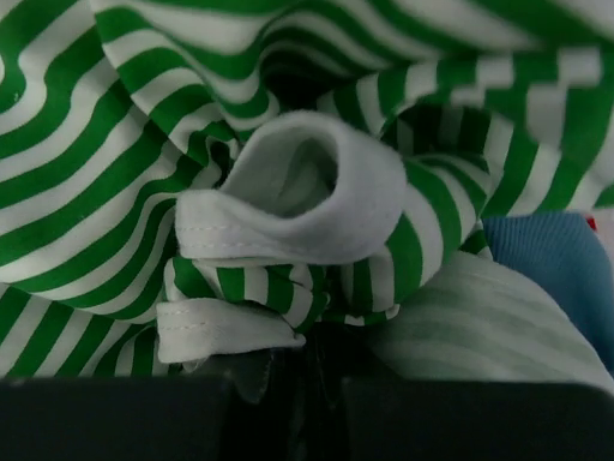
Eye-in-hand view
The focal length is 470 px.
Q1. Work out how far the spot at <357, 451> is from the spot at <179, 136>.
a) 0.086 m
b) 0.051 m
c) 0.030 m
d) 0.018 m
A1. a

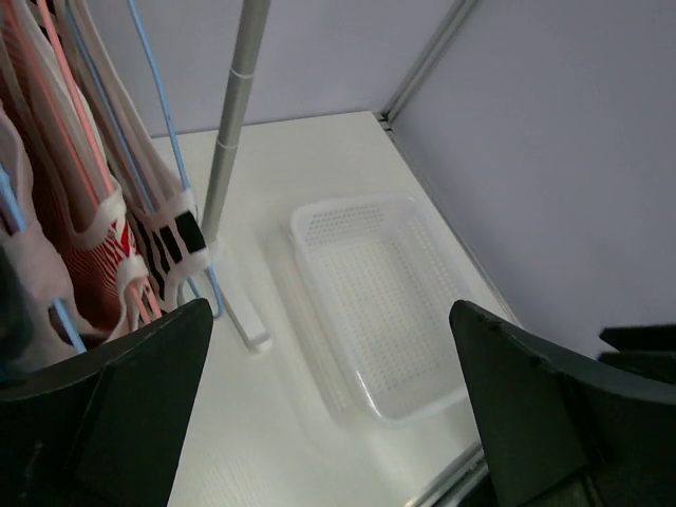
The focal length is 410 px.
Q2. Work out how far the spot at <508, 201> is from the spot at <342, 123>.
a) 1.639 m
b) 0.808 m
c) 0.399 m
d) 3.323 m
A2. c

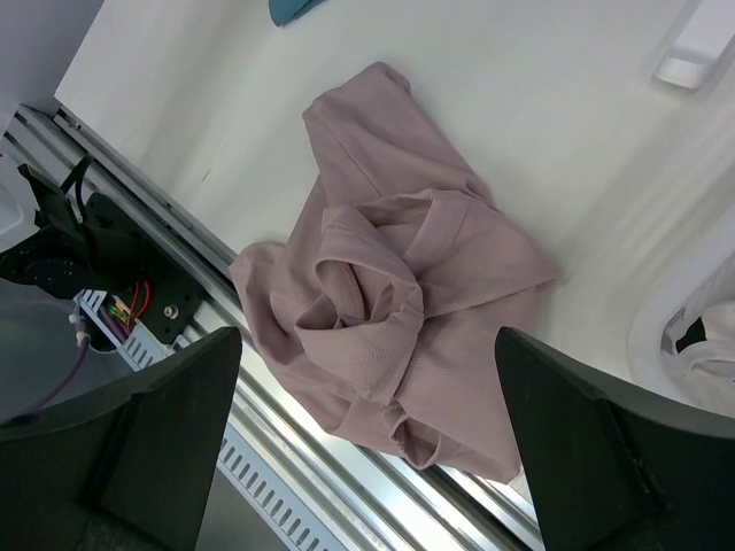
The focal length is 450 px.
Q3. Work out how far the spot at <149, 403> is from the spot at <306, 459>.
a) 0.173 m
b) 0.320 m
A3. b

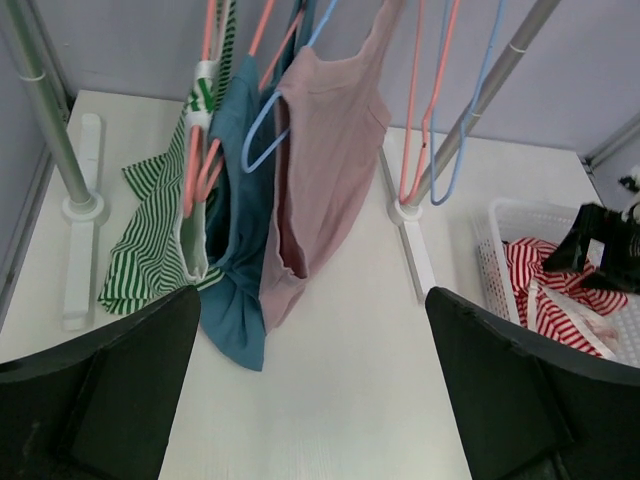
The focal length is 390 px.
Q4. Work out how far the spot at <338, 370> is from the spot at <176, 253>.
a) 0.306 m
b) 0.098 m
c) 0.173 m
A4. a

